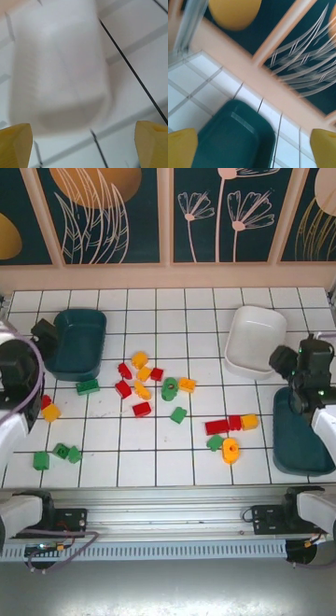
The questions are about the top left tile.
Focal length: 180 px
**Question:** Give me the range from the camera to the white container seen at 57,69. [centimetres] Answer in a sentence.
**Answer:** The white container seen at 57,69 lies at roughly 33.8 cm from the camera.

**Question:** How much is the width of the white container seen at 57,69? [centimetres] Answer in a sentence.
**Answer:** Width-wise, the white container seen at 57,69 comes in at 16.0 cm.

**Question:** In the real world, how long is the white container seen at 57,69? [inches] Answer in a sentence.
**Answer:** The physical length of the white container seen at 57,69 comes to roughly 9.5 in.

